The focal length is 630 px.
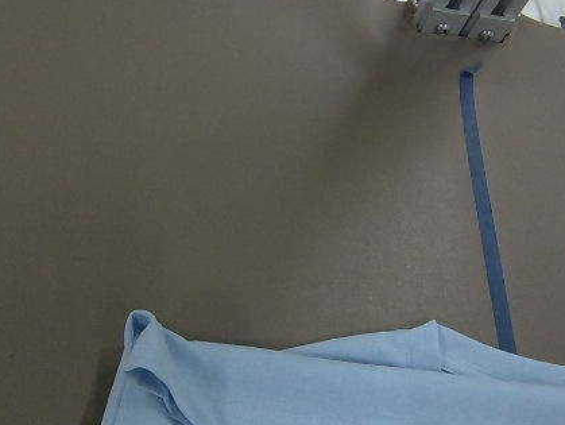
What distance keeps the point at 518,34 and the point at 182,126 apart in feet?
0.849

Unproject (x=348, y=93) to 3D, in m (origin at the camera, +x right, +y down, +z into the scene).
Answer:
(0.042, -0.077, 0.407)

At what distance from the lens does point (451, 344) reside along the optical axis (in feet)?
1.111

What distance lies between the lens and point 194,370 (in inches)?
12.02

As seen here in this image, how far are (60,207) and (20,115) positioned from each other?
2.53 inches

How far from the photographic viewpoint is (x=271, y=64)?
0.407m

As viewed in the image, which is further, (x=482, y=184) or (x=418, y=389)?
(x=482, y=184)

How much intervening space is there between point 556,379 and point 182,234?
215 mm

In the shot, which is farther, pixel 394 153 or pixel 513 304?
pixel 394 153

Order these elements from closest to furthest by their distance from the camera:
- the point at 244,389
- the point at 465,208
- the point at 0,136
the point at 244,389 < the point at 0,136 < the point at 465,208

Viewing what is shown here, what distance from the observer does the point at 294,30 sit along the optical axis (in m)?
0.424

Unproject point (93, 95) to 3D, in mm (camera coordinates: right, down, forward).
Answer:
(-112, -70, 369)

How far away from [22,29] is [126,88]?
0.250 feet

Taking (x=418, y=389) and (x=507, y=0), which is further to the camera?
(x=507, y=0)

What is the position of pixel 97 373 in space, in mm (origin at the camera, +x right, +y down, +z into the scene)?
(-89, 77, 297)

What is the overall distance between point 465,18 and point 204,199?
0.219 metres

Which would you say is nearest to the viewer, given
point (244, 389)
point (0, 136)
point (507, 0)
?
point (244, 389)

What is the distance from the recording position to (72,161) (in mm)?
346

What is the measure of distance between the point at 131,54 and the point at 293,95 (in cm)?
10.4

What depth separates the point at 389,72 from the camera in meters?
0.423

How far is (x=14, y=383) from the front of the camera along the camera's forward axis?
0.287 meters

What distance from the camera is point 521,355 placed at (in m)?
0.347

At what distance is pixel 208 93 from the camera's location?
386mm
